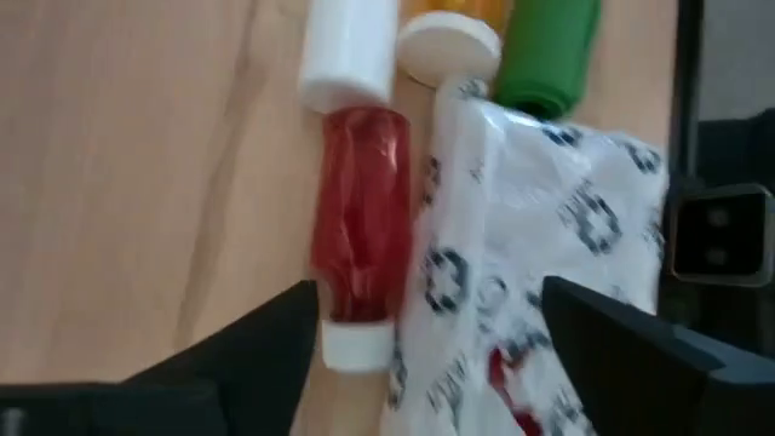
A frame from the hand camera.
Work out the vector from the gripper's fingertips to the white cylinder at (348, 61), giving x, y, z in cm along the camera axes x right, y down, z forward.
(-2.7, -8.2, 4.4)
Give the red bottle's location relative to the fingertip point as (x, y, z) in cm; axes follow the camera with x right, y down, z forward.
(-2.2, -1.3, 4.8)
